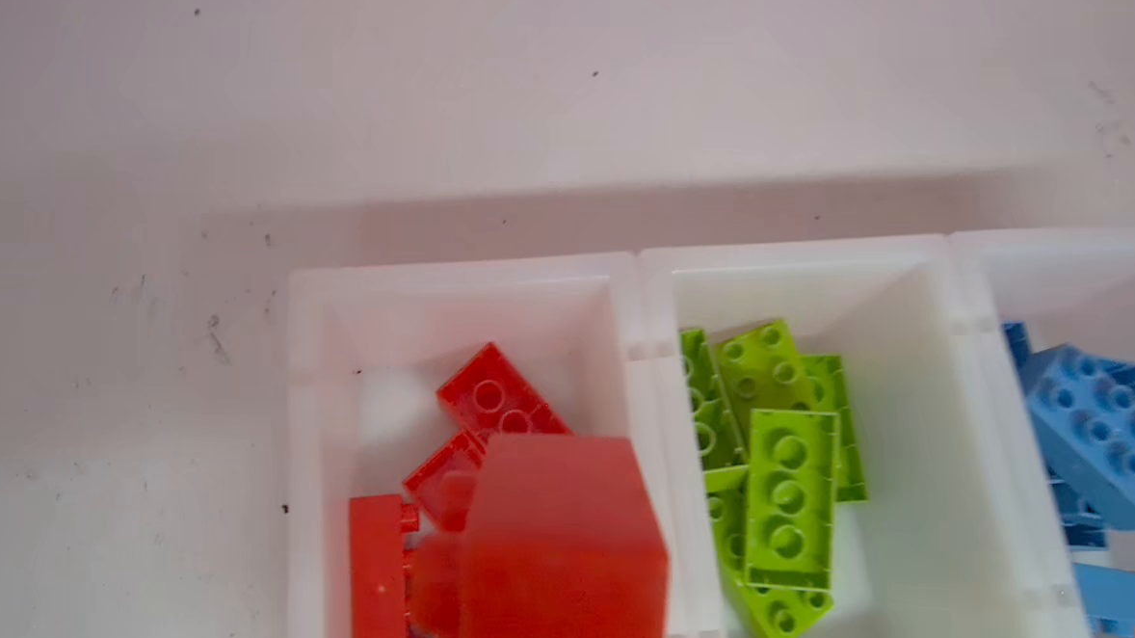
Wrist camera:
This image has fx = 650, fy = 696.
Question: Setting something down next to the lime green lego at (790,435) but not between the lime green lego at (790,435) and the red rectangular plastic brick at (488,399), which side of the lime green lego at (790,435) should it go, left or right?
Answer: right

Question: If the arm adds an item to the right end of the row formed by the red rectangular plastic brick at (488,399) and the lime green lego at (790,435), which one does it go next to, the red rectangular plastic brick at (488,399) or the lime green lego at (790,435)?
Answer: the lime green lego

